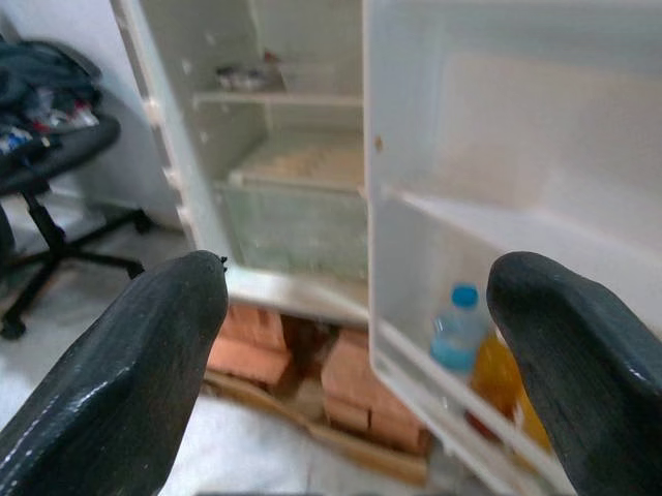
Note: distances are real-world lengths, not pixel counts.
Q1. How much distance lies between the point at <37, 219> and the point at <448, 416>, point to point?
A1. About 1.285 m.

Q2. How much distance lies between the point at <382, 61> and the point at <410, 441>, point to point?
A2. About 0.686 m.

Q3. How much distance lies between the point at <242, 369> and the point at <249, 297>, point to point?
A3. About 0.183 m.

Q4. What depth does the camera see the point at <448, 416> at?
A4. Around 0.568 m.

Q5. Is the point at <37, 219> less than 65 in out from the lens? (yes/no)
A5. Yes.

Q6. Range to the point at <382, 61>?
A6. Depth: 0.411 m.

